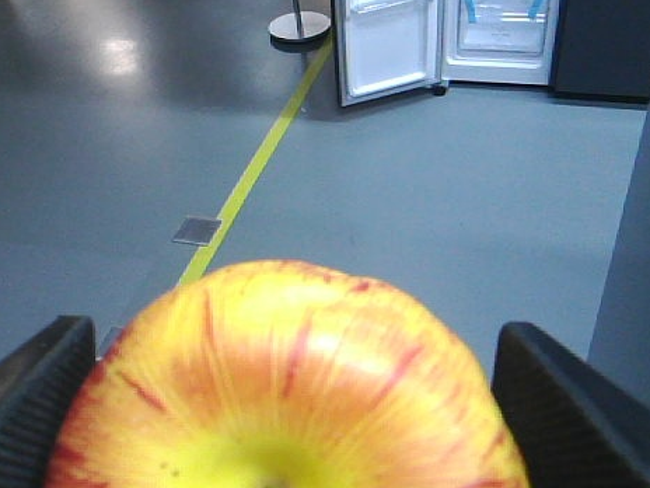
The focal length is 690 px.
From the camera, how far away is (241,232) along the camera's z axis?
198.8 centimetres

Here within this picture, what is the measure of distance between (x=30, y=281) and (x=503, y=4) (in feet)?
5.657

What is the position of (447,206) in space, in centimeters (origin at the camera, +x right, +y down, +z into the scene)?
(34.9, -10.7, 198.6)

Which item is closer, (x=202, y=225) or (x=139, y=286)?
(x=139, y=286)

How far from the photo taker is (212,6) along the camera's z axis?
3.270 meters

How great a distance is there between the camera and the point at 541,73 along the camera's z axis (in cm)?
238.1

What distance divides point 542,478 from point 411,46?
2317 mm

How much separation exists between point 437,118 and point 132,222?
106.2cm

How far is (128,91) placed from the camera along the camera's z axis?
2.692 m

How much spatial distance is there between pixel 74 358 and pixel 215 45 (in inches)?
117.99

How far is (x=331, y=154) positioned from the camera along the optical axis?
87.99 inches

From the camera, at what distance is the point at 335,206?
2.034 m

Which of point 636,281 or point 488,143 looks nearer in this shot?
point 636,281

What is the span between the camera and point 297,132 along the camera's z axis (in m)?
2.353

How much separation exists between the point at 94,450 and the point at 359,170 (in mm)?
2083

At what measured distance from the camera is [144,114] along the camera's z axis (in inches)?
100.31

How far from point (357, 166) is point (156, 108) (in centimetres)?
88.0

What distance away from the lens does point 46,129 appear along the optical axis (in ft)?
8.266

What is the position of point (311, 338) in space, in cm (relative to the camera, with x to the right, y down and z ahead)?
(-0.2, 1.3, 9.5)

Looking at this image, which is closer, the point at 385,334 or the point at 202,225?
the point at 385,334

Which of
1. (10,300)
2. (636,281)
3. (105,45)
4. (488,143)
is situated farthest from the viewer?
(105,45)

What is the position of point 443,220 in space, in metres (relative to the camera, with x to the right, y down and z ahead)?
(0.330, -0.065, 1.943)

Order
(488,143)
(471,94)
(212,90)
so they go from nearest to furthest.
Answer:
(488,143) → (471,94) → (212,90)
